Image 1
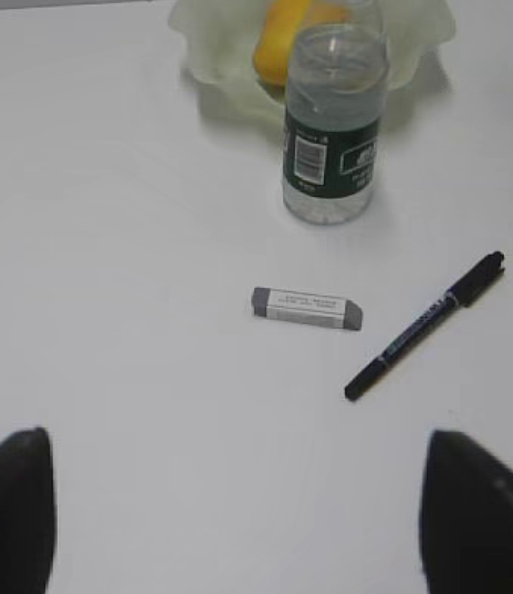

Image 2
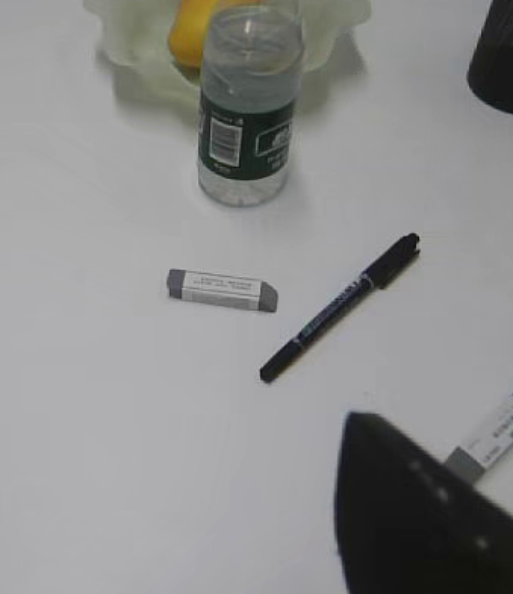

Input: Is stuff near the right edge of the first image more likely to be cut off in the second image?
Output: no
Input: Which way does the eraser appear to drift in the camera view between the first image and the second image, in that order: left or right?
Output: left
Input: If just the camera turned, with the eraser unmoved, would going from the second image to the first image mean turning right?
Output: no
